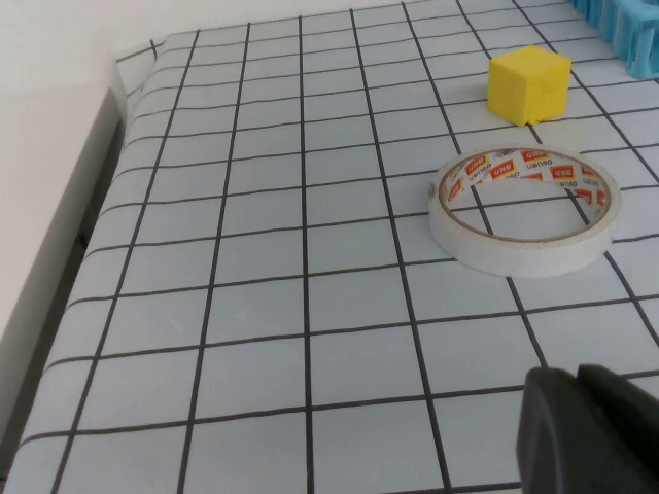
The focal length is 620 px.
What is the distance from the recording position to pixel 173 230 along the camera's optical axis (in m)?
0.375

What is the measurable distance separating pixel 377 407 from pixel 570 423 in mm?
175

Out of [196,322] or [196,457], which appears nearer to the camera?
[196,457]

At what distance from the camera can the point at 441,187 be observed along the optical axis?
0.346 meters

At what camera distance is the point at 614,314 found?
0.284m

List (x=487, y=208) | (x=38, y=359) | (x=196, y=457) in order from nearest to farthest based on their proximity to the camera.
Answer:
(x=196, y=457)
(x=487, y=208)
(x=38, y=359)

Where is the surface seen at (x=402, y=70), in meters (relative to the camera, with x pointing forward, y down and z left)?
(0.512, -0.150, -0.057)

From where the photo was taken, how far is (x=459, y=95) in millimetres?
468

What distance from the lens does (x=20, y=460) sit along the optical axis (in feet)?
0.854

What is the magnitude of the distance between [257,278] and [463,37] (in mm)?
336

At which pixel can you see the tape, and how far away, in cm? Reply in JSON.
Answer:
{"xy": [525, 211], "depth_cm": 34.9}

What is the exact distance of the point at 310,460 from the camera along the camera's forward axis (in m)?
0.245

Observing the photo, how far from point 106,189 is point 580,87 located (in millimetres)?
412

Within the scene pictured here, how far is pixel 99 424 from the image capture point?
0.270m

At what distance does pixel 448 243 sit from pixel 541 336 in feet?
0.229

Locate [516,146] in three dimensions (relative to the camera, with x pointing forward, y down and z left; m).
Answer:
(0.368, -0.063, -0.108)

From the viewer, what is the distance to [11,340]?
0.383m

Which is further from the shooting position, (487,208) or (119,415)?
(487,208)
